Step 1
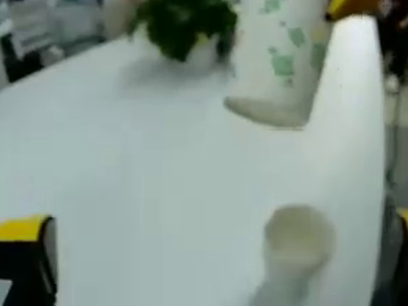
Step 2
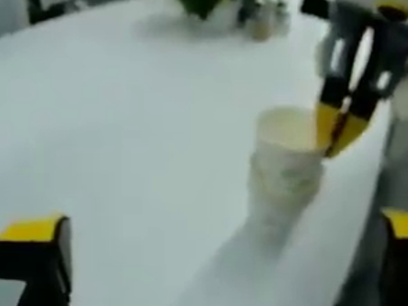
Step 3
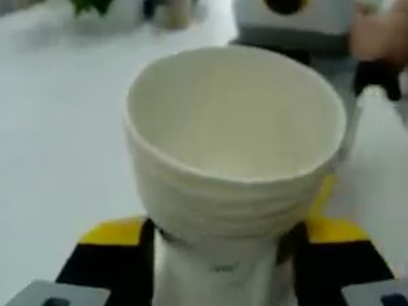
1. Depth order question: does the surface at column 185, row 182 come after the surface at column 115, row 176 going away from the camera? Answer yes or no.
No
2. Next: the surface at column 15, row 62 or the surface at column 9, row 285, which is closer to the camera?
That's the surface at column 9, row 285.
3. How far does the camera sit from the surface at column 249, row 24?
The camera is 16.9 cm from the surface at column 249, row 24.
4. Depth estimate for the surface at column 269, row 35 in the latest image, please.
I'd say 17.2 cm.
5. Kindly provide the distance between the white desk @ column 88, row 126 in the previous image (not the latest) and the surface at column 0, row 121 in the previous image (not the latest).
Estimated: 19.8 cm.
